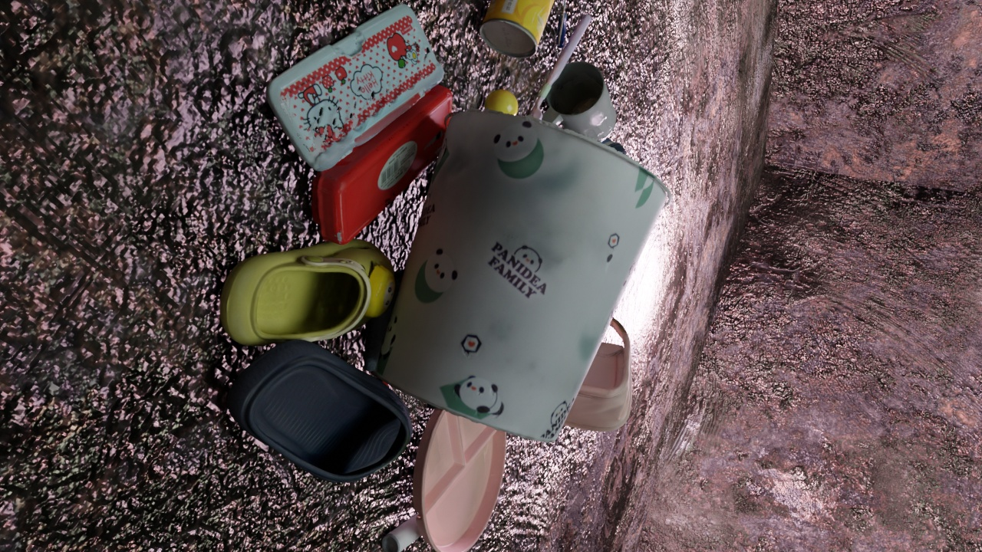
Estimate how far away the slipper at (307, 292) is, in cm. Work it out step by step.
Edges: (220, 311), (394, 278)
Real span across the line of sight ≈ 15.1 cm
Span in pixels = √((394 - 220)² + (311 - 278)²) = 177 px
Focal length ≈ 700 px
Depth = focal length × real span / span in pixels = 700 × 15.1 / 177 = 59.7 cm
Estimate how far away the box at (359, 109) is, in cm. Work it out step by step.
Edges: (318, 49), (394, 199)
Real span across the line of sight ≈ 15.0 cm
Span in pixels = √((394 - 318)² + (199 - 49)²) = 168 px
Depth = focal length × real span / span in pixels = 700 × 15.0 / 168 = 62.5 cm
